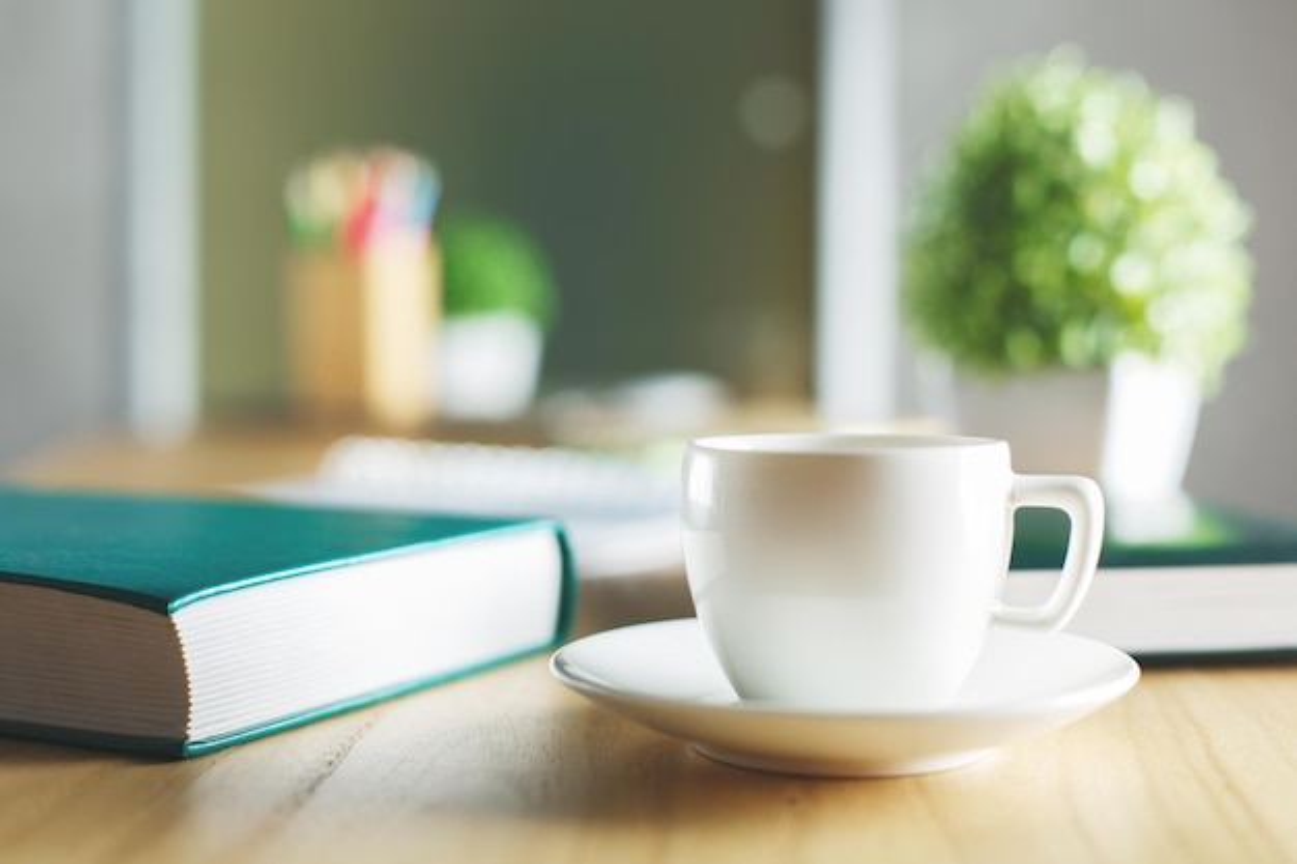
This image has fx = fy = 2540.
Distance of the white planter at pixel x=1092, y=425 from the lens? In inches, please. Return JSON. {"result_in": 37.9}
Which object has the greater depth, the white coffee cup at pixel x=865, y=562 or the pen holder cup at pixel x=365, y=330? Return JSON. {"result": "pen holder cup"}
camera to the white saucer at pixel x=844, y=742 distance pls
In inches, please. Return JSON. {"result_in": 23.7}
